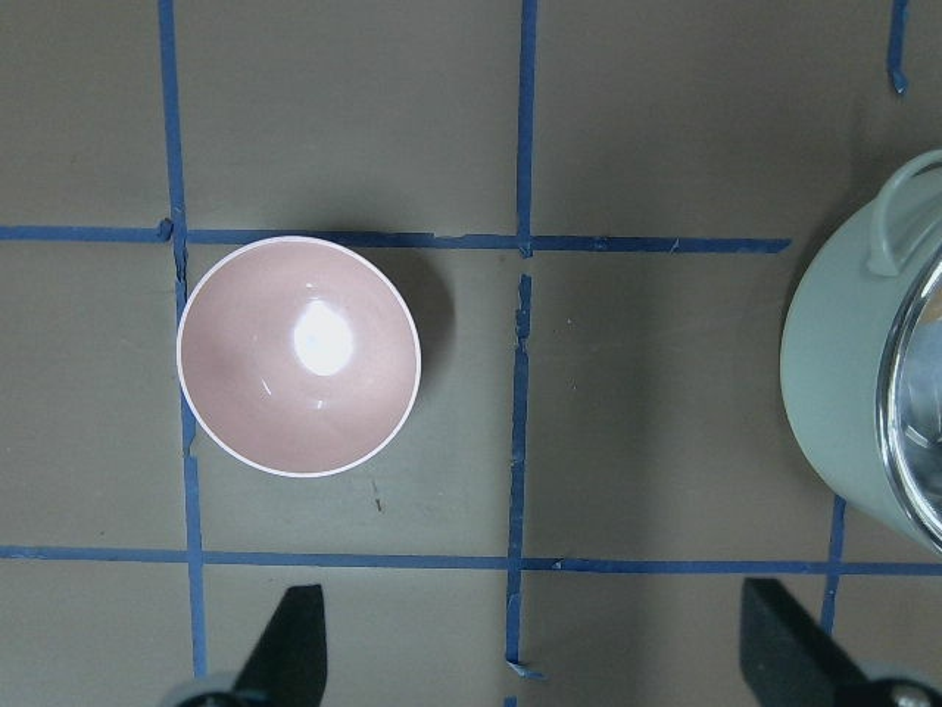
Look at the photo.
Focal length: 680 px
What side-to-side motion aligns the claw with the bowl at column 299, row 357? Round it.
Left 0.14 meters

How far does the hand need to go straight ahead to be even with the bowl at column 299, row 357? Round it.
0.32 meters

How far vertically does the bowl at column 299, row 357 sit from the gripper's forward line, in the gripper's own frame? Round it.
Up 0.02 meters

